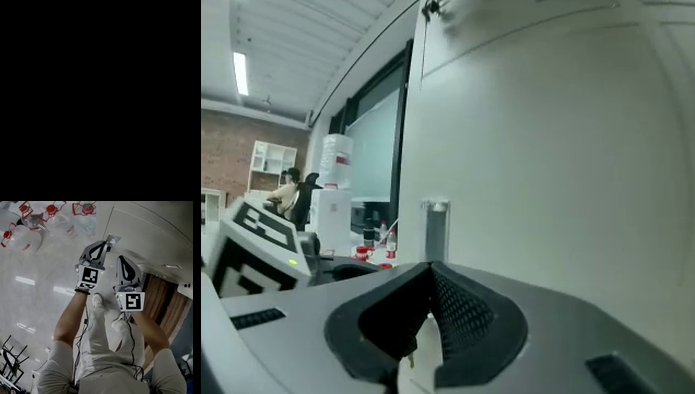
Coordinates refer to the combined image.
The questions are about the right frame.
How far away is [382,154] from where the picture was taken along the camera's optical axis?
1.696m

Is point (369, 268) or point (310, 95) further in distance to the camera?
point (310, 95)

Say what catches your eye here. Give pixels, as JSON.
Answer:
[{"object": "handle", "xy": [435, 227]}, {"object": "white door", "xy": [573, 143]}]

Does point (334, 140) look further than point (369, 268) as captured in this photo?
Yes

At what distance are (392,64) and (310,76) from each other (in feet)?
5.667

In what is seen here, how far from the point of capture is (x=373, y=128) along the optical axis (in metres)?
1.841

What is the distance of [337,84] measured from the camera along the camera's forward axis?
2001mm

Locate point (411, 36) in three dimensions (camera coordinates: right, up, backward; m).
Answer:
(-0.371, 1.818, -1.351)

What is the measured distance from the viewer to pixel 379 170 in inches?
67.07

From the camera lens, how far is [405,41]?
1424 millimetres

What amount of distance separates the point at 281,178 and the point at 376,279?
4.619m

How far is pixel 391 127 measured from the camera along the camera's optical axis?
160.9 centimetres

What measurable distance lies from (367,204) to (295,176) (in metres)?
1.141

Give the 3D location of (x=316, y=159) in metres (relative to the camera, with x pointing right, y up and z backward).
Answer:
(-2.735, 0.757, -2.763)

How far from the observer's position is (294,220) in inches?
64.71

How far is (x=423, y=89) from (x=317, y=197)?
1294mm

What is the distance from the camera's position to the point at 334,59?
167.9 centimetres

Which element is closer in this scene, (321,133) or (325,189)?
(325,189)
